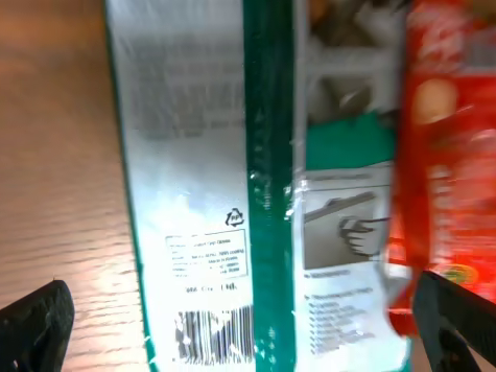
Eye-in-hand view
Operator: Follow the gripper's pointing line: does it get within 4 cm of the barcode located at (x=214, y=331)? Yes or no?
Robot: no
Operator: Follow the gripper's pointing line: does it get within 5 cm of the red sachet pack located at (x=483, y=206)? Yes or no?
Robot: no
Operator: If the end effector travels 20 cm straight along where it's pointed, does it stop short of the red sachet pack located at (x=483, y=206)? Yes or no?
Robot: no
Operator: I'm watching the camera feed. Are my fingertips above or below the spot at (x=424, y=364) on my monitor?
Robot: above
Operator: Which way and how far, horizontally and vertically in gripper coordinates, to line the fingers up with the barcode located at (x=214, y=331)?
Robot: left by 0.010 m / down by 0.058 m
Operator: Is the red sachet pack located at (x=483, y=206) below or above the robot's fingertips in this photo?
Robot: above
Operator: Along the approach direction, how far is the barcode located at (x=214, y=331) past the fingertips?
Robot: roughly 0.043 m
